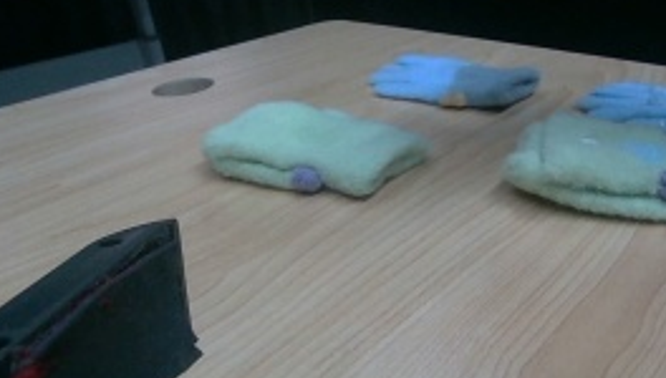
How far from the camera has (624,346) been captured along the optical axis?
6.57 inches

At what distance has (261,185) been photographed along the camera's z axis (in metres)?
0.302

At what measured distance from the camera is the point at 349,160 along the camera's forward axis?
27.9cm

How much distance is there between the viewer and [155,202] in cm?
29.8

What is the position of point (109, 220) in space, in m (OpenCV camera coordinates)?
(-0.109, 0.016, 0.287)

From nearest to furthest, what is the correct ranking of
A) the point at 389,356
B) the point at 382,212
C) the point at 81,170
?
the point at 389,356 < the point at 382,212 < the point at 81,170

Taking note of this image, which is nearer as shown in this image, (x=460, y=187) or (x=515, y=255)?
(x=515, y=255)

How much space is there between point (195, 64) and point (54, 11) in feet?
3.011

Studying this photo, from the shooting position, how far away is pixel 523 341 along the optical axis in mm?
176

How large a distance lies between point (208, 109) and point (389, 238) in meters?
0.231

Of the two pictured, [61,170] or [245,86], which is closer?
[61,170]

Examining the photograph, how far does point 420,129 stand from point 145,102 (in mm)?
231

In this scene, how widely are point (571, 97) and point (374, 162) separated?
0.601 ft

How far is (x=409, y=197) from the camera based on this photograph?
10.72 inches

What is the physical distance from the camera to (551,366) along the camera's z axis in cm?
16.4

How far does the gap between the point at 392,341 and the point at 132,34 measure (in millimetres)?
1312

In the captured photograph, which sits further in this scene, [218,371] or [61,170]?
[61,170]

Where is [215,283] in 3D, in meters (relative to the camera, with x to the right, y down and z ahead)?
(-0.047, 0.039, 0.228)

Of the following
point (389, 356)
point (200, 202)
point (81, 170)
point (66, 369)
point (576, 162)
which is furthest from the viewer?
point (81, 170)

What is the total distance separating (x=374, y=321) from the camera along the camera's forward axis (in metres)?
0.194

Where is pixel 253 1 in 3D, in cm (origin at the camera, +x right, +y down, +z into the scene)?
(-17.5, -42.6, 130.9)

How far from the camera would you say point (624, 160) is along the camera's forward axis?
0.755ft

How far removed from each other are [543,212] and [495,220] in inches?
0.93
